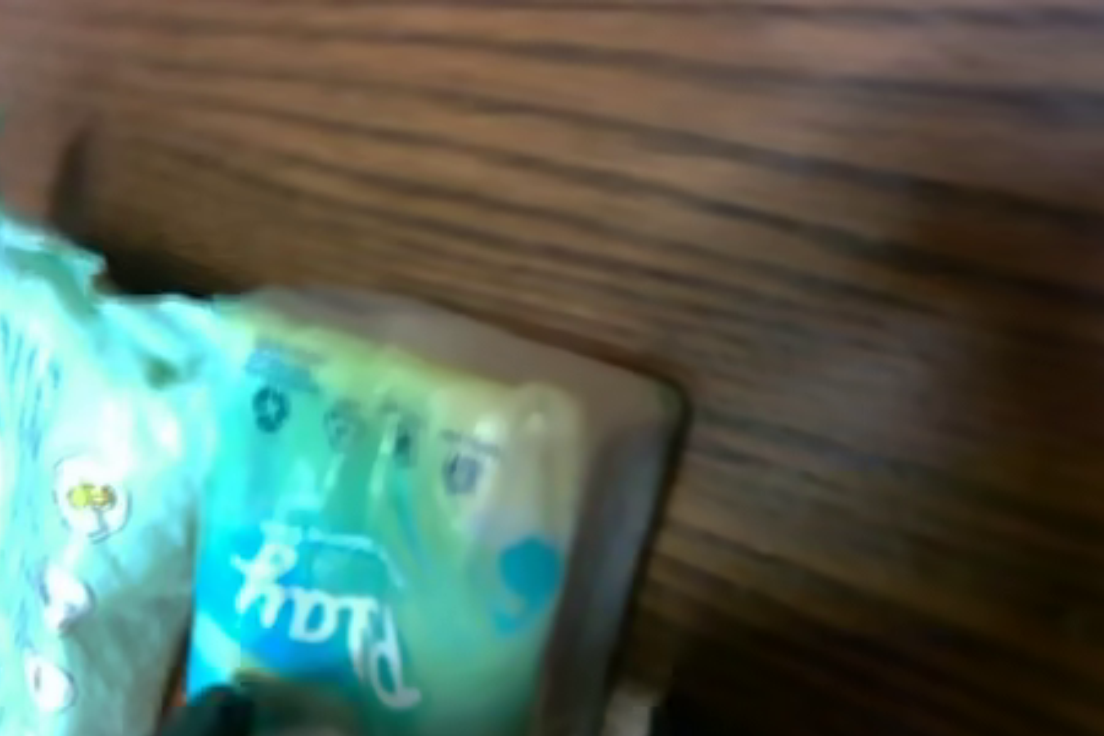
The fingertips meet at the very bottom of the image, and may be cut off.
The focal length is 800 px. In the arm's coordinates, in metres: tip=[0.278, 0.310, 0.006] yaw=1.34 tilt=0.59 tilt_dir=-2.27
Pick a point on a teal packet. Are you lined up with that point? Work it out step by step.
Teal packet: pixel (52, 445)
Where the gripper would land: (467, 729)
Gap right in the image ≈ -0.059 m
Gap up in the image ≈ 0.030 m
Image right, in the arm's axes = (cos(yaw), sin(yaw)) = (cos(1.34), sin(1.34)) = (0.229, 0.973)
Image up, in the arm's axes = (-sin(yaw), cos(yaw)) = (-0.973, 0.229)
Move = gap right × image right + gap up × image up = -0.059 × (0.229, 0.973) + 0.030 × (-0.973, 0.229) = (-0.043, -0.051) m
Goal = tip + move = (0.278, 0.310) + (-0.043, -0.051) = (0.235, 0.259) m
Length of the move = √((-0.043)² + (-0.051)²) = 0.067 m
Lined up (within 0.02 m)? 0.067 ≥ 0.02, so no
